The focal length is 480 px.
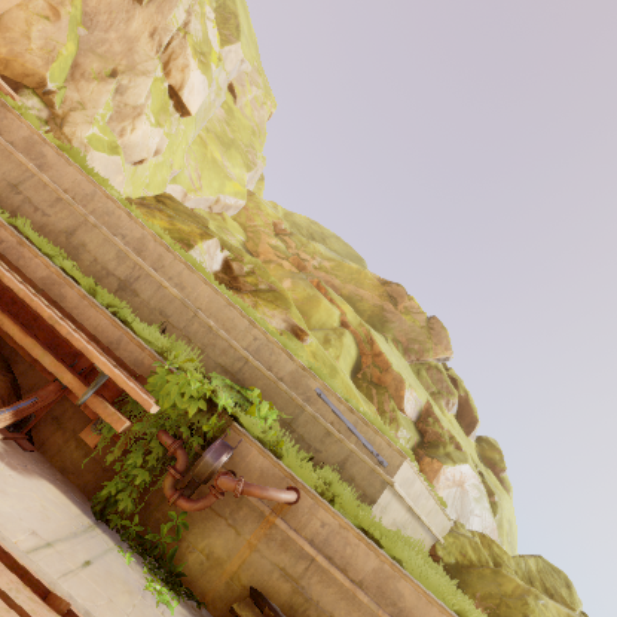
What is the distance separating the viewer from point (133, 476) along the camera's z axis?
674cm

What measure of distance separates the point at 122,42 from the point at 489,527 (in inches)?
741

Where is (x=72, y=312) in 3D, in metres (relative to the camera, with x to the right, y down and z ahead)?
(-3.55, 0.04, 7.49)

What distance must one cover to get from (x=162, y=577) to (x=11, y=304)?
14.7 feet

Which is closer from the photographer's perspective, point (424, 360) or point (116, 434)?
point (116, 434)

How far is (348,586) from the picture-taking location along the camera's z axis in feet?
21.5

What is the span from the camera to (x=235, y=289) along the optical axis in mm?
13332

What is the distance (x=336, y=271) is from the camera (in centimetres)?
2158

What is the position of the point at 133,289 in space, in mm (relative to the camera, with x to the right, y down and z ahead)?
(-3142, -374, 8844)

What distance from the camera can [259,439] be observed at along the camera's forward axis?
24.7ft

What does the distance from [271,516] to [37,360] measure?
13.2 feet

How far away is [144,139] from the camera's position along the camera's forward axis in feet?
42.9

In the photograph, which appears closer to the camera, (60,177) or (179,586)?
(179,586)

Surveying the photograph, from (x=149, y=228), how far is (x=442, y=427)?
41.5 ft

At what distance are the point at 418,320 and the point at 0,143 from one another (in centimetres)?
1688

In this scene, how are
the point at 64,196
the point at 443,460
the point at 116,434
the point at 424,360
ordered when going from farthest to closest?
the point at 424,360 > the point at 443,460 > the point at 64,196 > the point at 116,434

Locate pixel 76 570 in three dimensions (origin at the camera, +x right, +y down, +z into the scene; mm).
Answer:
(-2268, 2568, 5027)

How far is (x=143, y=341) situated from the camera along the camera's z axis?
7856mm

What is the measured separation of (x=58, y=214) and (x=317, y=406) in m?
5.86

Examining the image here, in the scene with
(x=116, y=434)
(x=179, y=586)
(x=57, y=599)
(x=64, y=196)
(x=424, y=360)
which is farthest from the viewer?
(x=424, y=360)

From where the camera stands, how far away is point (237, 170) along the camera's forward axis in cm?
2011

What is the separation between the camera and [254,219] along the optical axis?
2158cm
